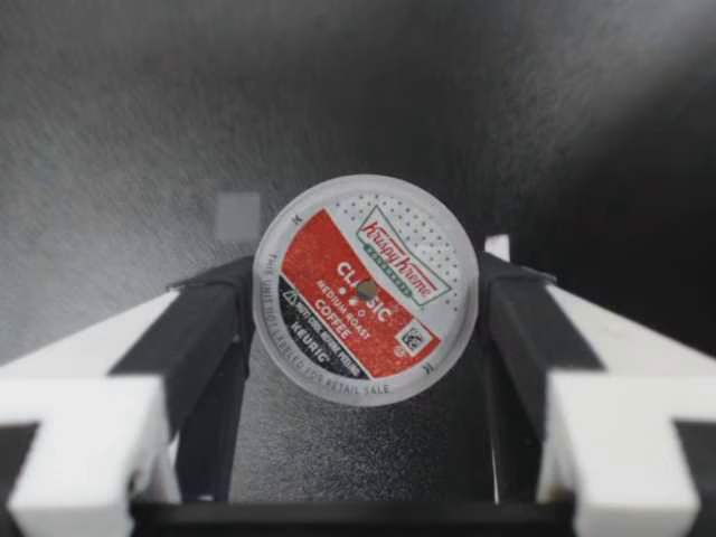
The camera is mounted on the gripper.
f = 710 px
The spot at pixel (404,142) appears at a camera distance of 0.29 metres.
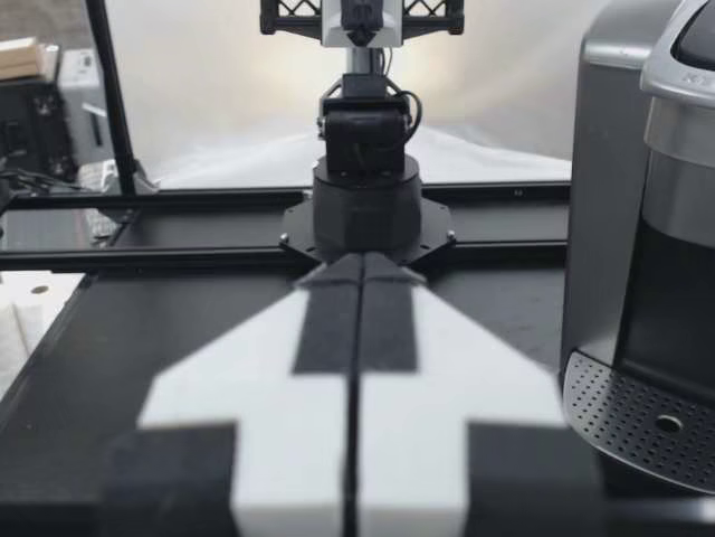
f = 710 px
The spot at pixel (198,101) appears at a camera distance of 1.06 metres.
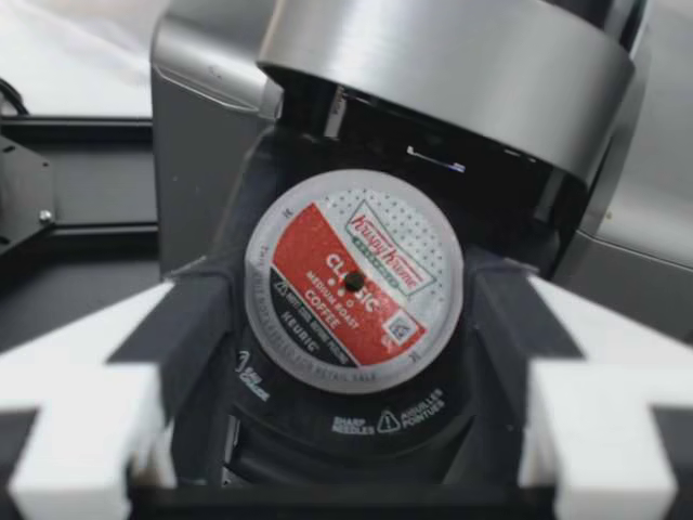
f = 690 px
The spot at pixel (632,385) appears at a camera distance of 0.07 metres.
